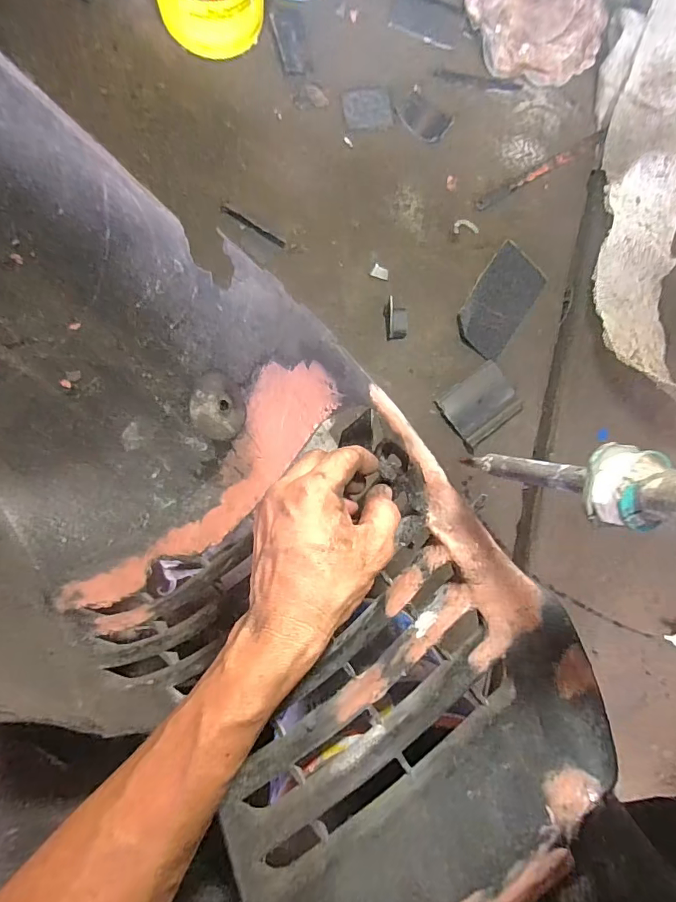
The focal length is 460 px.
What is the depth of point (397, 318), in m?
0.481
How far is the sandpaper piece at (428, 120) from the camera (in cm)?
50.0
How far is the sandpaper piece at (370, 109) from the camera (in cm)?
49.1
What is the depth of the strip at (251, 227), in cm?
48.2
